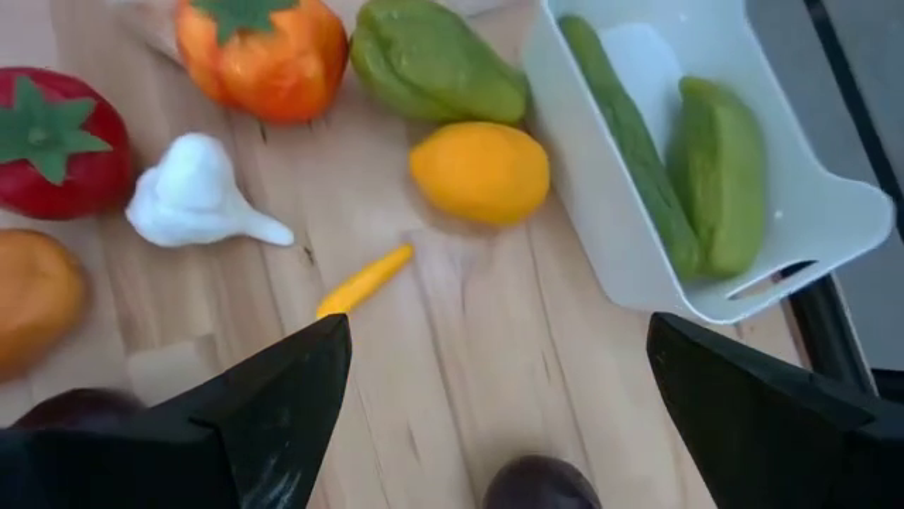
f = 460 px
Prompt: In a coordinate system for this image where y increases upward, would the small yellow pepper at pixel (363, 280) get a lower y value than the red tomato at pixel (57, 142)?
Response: Yes.

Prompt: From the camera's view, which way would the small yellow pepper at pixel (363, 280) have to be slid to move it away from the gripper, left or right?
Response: Left.

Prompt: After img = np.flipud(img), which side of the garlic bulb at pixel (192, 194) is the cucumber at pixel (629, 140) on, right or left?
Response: Right.

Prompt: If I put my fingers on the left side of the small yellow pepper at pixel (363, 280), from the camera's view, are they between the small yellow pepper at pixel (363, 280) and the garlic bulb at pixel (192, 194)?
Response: Yes.

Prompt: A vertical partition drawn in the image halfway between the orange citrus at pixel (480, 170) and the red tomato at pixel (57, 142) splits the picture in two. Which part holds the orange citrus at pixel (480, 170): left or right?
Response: Right.

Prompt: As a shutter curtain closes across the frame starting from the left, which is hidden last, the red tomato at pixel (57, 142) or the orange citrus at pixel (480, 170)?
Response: The orange citrus.

